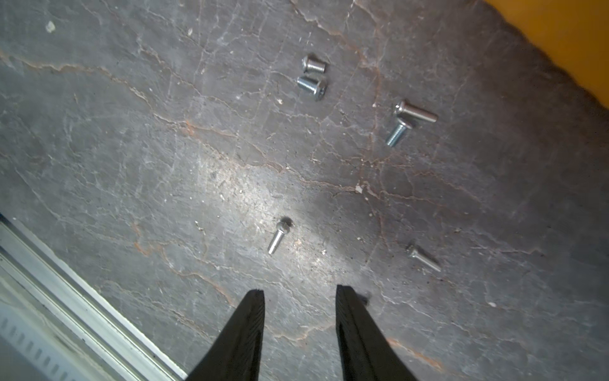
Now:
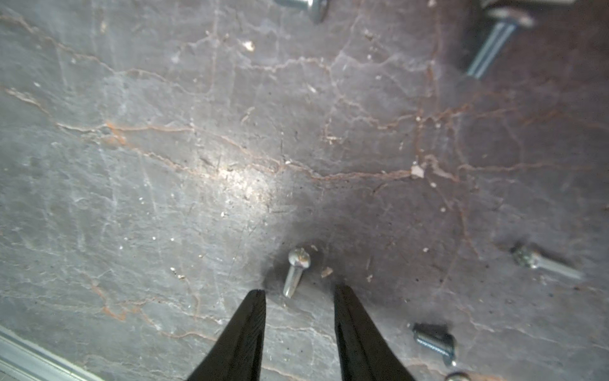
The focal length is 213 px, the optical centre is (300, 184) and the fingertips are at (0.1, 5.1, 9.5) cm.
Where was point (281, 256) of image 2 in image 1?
[271, 226]
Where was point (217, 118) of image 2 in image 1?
[252, 134]
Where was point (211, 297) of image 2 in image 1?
[217, 247]
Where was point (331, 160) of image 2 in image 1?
[312, 172]
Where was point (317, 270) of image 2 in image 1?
[292, 240]
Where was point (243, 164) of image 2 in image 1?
[261, 163]
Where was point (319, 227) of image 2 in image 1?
[298, 211]
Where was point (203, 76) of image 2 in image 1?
[251, 110]
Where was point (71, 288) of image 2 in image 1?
[116, 223]
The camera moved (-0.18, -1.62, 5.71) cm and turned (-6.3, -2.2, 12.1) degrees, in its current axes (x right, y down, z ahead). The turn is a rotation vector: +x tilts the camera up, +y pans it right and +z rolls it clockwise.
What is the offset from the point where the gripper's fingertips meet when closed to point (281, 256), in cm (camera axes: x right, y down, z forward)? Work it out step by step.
In image 1: (271, 226)
Lens distortion: small
Without the rotation = (271, 226) rotated by (6.3, 2.2, -12.1) degrees = (286, 206)
Disparity in y = 206 − 256 = -50 px
Pixels from centre = 206 − 184 = 22 px
Depth = (focal length × move down − pixels from centre × move ahead) / disparity = (213 × (-1.62) − 22 × 5.71) / (-50) = (-345.06 − 125.62) / (-50) = -470.68 / (-50) = 9.4 cm
Right of the camera ≈ -0.8 cm
Down from the camera ≈ 3.0 cm
Offset = (right, down, depth) − fingertips = (-0.8, 3.0, 9.4) − (0.1, 5.1, 9.5) = (-0.9, -2.1, -0.1) cm
Between the fingers? no
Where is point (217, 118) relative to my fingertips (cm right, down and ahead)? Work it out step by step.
In image 1: (252, 134)
Lens distortion: small, but non-square pixels can throw off triangulation
Estimated depth ≈ 8.1 cm
Right of the camera ≈ -3.2 cm
Down from the camera ≈ -2.3 cm
Offset = (right, down, depth) − fingertips = (-3.2, -2.3, 8.1) − (0.1, 5.1, 9.5) = (-3.3, -7.4, -1.4) cm
Between the fingers? no
